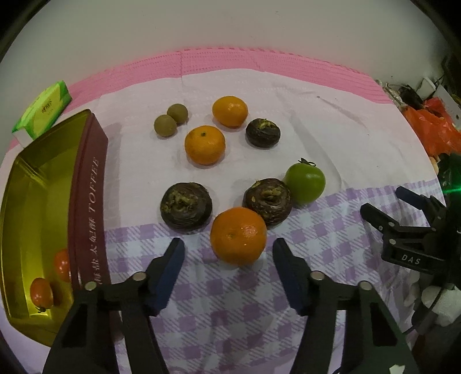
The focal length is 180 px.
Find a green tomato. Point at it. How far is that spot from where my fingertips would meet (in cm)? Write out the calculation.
Where the fingertips would meet: pixel (229, 242), depth ~ 13.1 cm
Green tomato: pixel (306, 183), depth ~ 13.5 cm
Forward = object depth - fingertip depth = 13.5 - 13.1 = 0.4 cm
Right of the fingertips ~ 6.3 cm
Down from the fingertips ~ -4.5 cm
Total distance = sqrt(forward**2 + right**2 + down**2) = sqrt(0.4**2 + 6.3**2 + (-4.5)**2) = 7.8 cm
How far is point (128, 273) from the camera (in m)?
0.117
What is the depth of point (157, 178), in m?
0.156
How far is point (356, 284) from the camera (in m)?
0.123
